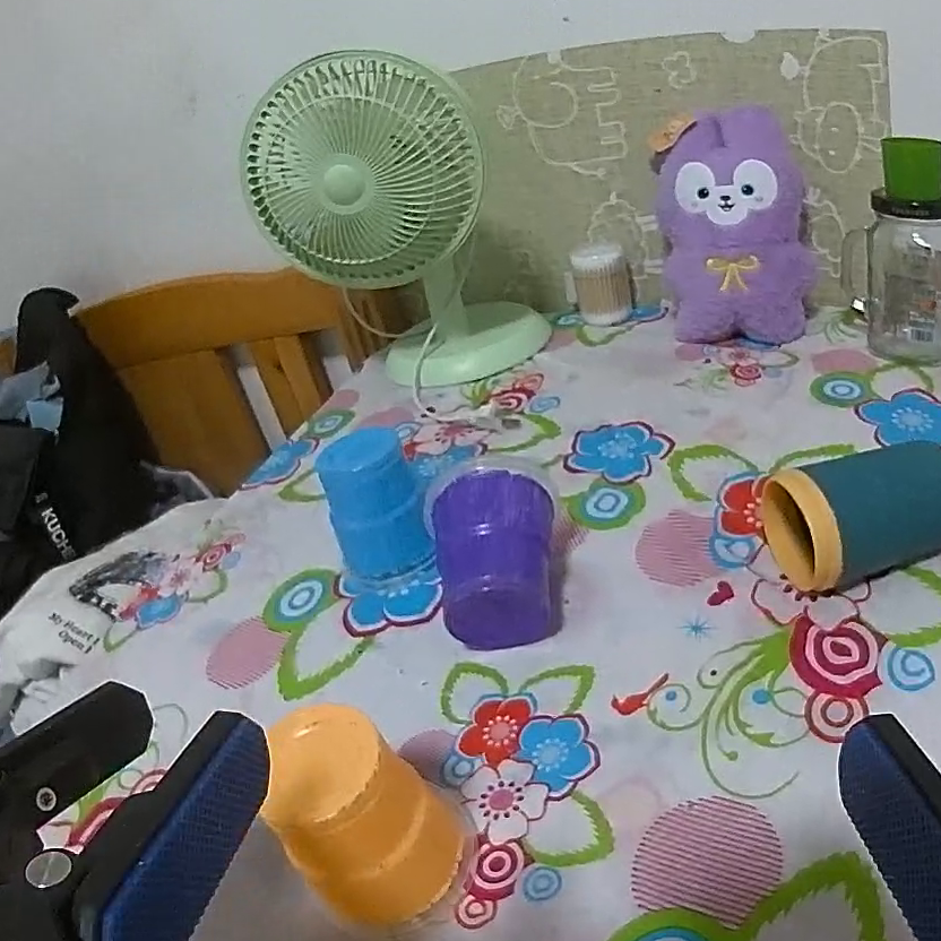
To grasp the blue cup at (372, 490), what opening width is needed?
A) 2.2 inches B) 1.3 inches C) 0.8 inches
A

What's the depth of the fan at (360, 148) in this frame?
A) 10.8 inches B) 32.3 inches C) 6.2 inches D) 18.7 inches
D

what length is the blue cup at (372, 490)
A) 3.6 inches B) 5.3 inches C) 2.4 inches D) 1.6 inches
A

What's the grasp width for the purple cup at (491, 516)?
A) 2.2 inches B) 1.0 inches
A

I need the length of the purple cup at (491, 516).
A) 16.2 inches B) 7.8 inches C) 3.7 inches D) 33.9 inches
C

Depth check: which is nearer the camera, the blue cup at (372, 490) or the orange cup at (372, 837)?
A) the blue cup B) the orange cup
B

